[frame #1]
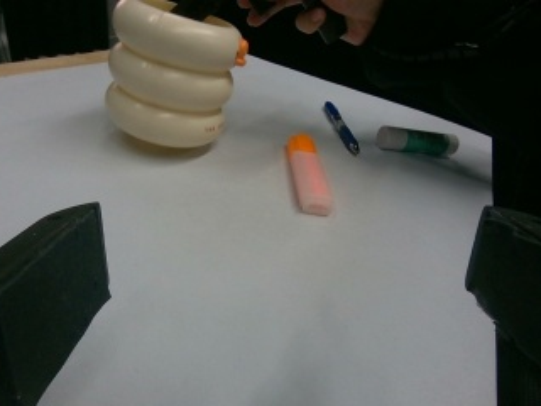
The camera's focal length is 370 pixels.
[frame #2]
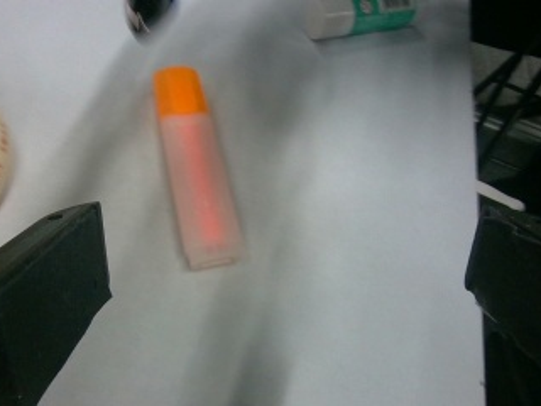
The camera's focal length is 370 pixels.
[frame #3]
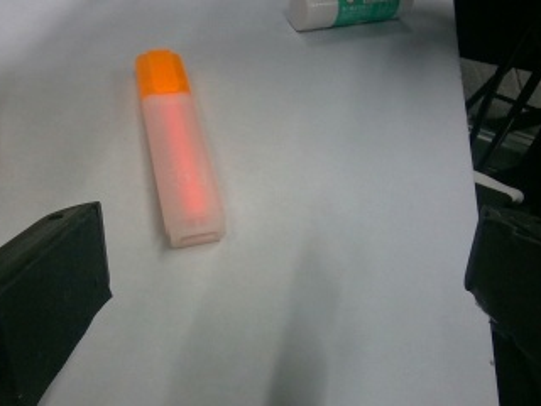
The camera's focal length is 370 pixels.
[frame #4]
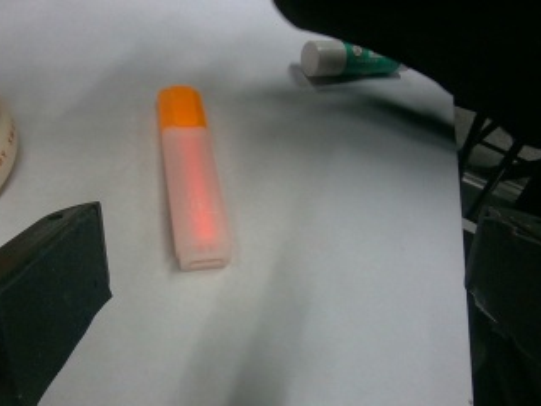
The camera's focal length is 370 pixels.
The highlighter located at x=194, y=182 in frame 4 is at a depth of 0.179 m.
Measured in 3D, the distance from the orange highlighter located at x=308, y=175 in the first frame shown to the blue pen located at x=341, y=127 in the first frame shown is 0.156 m.
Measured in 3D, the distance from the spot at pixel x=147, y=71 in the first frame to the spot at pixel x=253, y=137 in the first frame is 0.145 m.
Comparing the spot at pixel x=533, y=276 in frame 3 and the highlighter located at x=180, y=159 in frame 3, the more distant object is the highlighter located at x=180, y=159 in frame 3.
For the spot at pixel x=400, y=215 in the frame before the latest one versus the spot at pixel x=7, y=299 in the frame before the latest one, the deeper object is the spot at pixel x=400, y=215 in the frame before the latest one.
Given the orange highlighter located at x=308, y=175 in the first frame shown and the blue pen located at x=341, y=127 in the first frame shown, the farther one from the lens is the blue pen.
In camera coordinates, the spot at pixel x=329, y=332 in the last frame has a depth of 0.168 m.
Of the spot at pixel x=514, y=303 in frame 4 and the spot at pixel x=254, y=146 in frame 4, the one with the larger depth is the spot at pixel x=254, y=146 in frame 4.
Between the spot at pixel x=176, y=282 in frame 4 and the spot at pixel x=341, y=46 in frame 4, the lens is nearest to the spot at pixel x=176, y=282 in frame 4.
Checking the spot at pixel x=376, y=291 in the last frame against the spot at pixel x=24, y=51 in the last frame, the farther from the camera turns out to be the spot at pixel x=24, y=51 in the last frame.
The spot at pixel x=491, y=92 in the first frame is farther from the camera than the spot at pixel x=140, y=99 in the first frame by 0.055 m.
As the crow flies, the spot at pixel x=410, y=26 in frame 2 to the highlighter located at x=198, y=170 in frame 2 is 0.229 m.
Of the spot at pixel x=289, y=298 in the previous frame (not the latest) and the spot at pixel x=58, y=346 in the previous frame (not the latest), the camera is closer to the spot at pixel x=58, y=346 in the previous frame (not the latest).
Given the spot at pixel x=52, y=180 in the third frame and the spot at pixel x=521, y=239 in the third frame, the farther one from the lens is the spot at pixel x=52, y=180 in the third frame.
